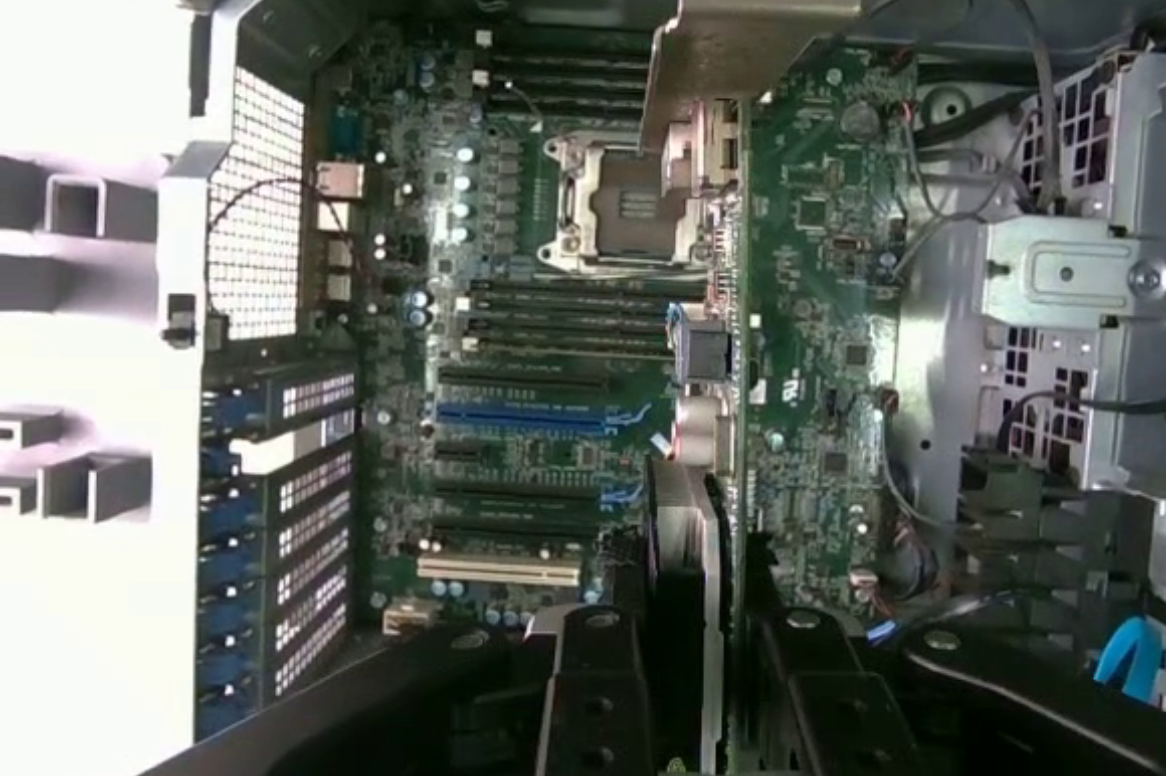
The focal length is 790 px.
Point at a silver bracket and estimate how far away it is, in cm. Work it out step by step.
Location: (1056, 274)
Edges: (1075, 328), (1083, 220)
Size in the image = √((1083 − 1075)² + (328 − 220)²) = 108 px
Real size ≈ 4.7 cm
Depth = focal length × real size / size in the image = 790 × 4.7 / 108 = 34.4 cm
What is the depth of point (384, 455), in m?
0.425
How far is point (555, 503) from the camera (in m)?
0.426
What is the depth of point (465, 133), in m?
0.417
